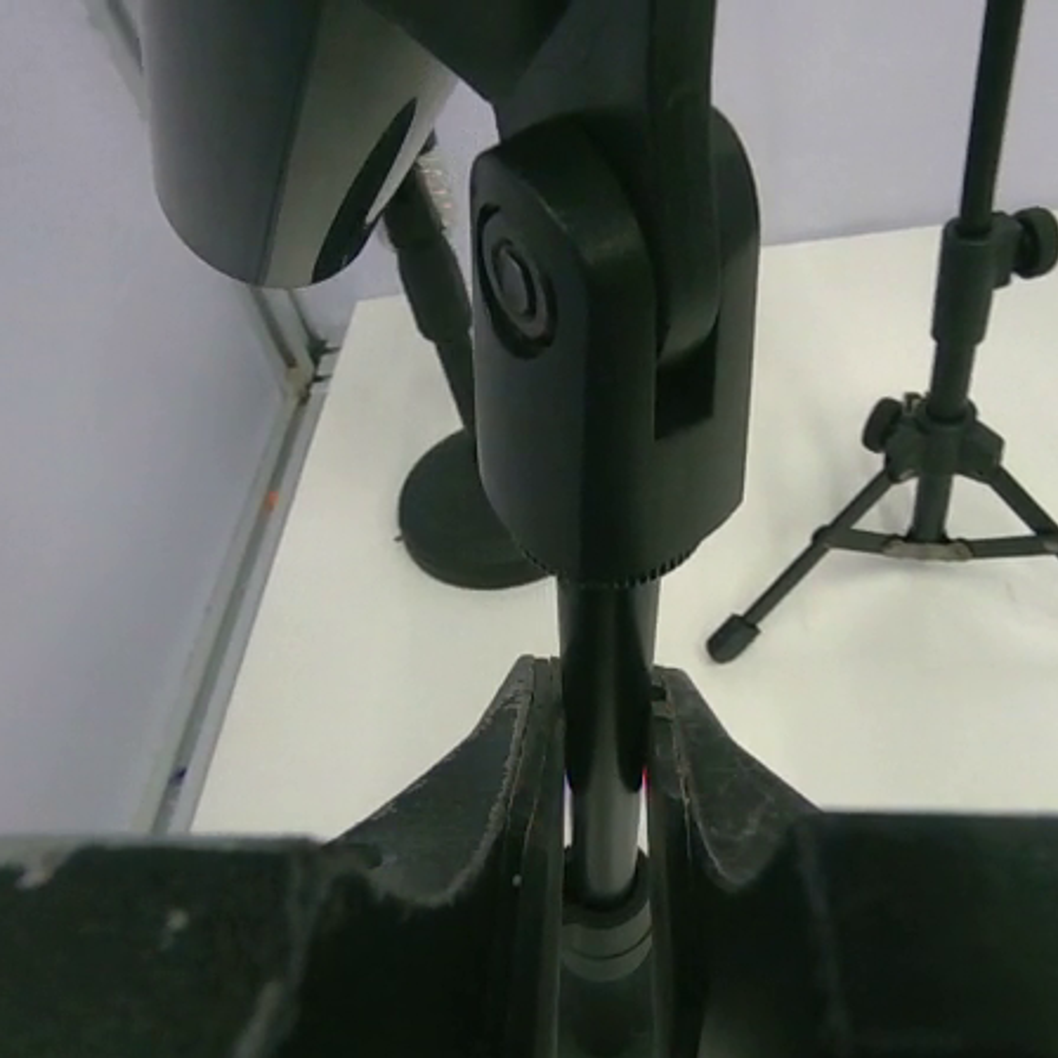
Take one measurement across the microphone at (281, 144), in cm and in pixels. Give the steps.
Physical size ≈ 3.6 cm
Edge pixels: (152, 144), (423, 144)
Size in the image = 423 - 152 = 271 px
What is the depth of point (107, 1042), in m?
0.030
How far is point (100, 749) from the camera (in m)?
0.413
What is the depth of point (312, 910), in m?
0.033
